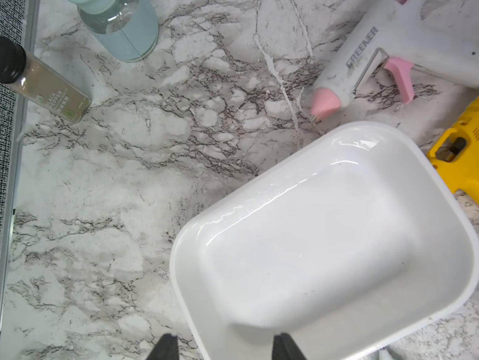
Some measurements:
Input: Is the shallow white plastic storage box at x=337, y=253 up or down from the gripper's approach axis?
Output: Down.
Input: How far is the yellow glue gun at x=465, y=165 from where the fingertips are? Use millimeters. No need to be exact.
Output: 266 mm.
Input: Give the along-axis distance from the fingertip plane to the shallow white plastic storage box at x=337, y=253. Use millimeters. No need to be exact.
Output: 149 mm.
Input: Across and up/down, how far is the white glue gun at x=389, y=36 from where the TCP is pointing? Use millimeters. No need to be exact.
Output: Right: 169 mm, up: 116 mm.
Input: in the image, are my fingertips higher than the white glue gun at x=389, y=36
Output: No.
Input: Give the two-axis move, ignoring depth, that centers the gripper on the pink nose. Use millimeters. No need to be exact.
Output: Right: 107 mm, up: 60 mm.
